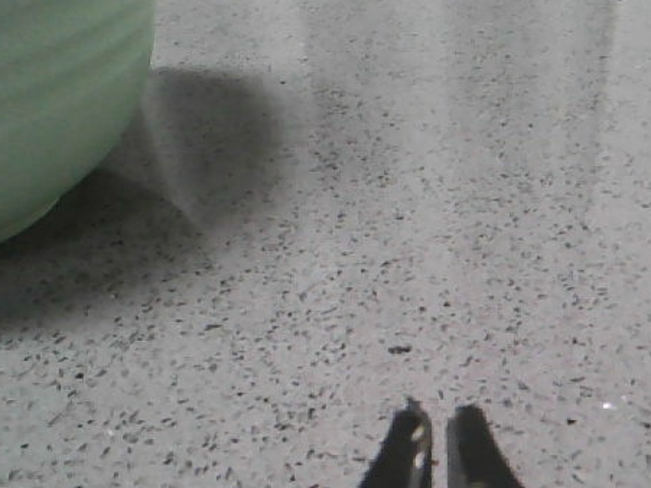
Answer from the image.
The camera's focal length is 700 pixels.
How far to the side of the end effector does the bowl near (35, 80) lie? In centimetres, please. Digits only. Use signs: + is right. -10.1
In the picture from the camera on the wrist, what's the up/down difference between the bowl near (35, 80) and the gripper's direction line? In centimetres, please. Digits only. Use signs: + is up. +5.1
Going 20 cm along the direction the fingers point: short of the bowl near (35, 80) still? No
